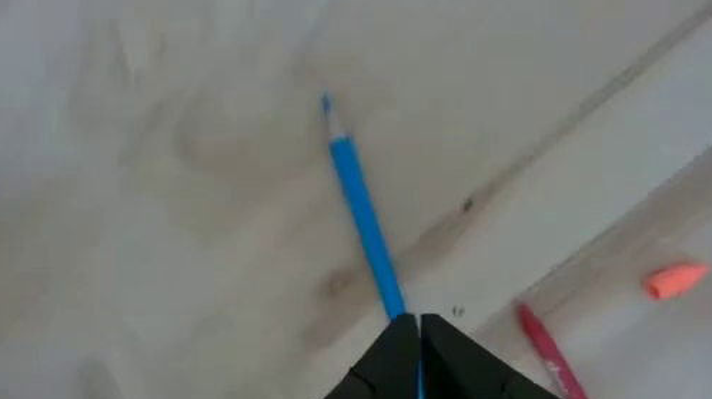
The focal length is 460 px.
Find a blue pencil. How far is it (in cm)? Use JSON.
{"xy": [347, 164], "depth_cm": 16.1}
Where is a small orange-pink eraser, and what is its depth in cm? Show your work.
Location: (674, 281)
Edges: (646, 291), (708, 268)
Apparent span = sqrt((708 - 646)^2 + (291 - 268)^2) = 66 px
Physical span ≈ 2.6 cm
Depth = focal length * physical span / apparent span = 460 * 2.6 / 66 = 18.1 cm
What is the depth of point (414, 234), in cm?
17.3
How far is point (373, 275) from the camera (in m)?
0.177
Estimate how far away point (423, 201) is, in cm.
16.9
